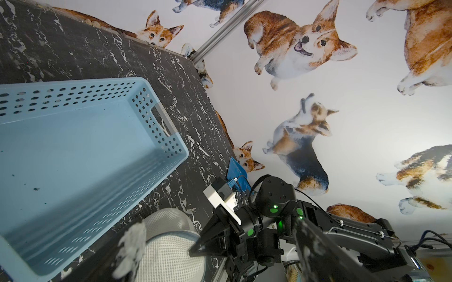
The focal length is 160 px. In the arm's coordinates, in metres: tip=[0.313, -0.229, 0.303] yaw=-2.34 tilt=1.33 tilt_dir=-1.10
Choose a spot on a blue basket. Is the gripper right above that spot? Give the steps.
Blue basket: pixel (88, 153)
Going straight down, the gripper lands at: (66, 258)
Offset right in the image ≈ -0.043 m (measured in the arm's xy plane; from this camera angle, the point appears right of the landing spot)
Offset up in the image ≈ 0.151 m
Image right, in the arm's axes = (cos(yaw), sin(yaw)) = (cos(-2.34), sin(-2.34)) = (-0.696, -0.718)
Image up, in the arm's axes = (-sin(yaw), cos(yaw)) = (0.718, -0.696)
Move = offset right × image right + offset up × image up = -0.043 × (-0.696, -0.718) + 0.151 × (0.718, -0.696) = (0.138, -0.074) m
Goal = tip + move = (0.313, -0.229) + (0.138, -0.074) = (0.451, -0.303) m
Distance to move = √(0.138² + (-0.074)²) = 0.157 m
Lined up (within 0.02 m)? 0.157 ≥ 0.02, so no
